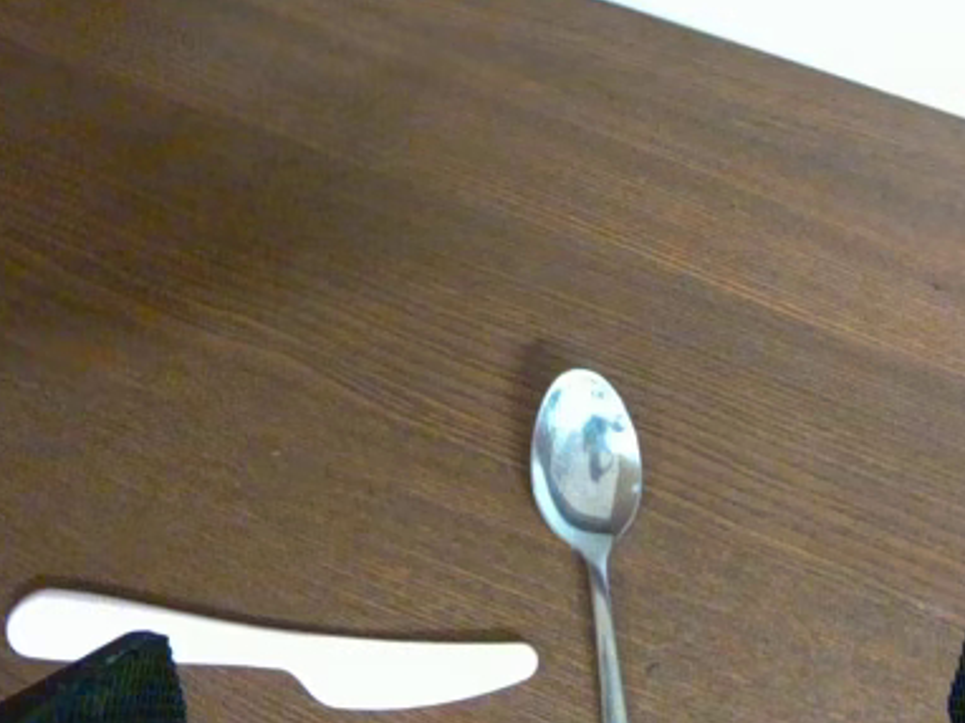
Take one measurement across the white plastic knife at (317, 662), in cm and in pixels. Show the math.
Physical size ≈ 17.1 cm
Endpoints: (6, 626), (508, 685)
Apparent size = sqrt((508 - 6)^2 + (685 - 626)^2) = 505 px
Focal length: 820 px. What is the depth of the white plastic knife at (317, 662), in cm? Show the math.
Distance from the camera = focal length * physical size / apparent size = 820 * 17.1 / 505 = 27.8 cm
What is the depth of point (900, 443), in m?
0.326
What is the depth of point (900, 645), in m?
0.292
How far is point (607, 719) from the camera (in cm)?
27.6
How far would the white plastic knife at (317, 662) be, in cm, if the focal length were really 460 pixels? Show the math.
Distance from the camera = focal length * physical size / apparent size = 460 * 17.1 / 505 = 15.6 cm
